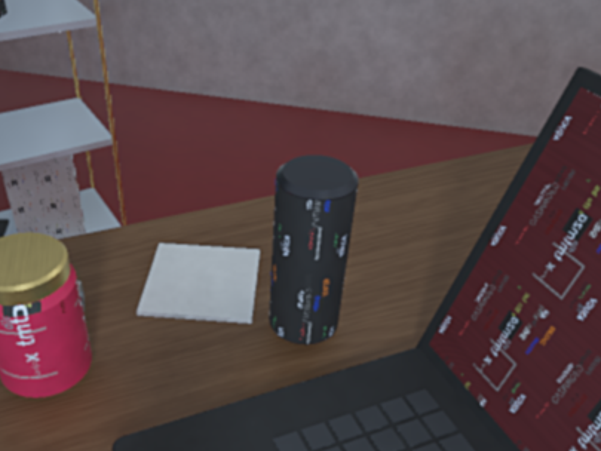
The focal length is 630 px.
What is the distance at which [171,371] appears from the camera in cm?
43.5

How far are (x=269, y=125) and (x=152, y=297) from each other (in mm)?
2064

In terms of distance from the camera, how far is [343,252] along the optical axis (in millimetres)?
427

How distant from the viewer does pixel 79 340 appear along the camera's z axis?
402mm

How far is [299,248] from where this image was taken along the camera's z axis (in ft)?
1.355

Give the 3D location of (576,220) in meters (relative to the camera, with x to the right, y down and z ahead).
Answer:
(0.151, -0.002, 0.363)

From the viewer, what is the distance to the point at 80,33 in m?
2.666

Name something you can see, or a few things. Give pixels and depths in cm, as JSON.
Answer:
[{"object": "tile", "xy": [201, 284], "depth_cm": 50.9}, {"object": "can", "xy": [310, 247], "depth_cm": 41.0}, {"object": "jar", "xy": [31, 313], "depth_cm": 36.1}]

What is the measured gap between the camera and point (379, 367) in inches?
17.24

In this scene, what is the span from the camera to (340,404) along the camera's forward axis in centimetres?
40.8

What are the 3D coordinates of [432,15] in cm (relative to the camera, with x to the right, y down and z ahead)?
(46.6, -74.8, 237.4)

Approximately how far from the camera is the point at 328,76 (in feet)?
8.427
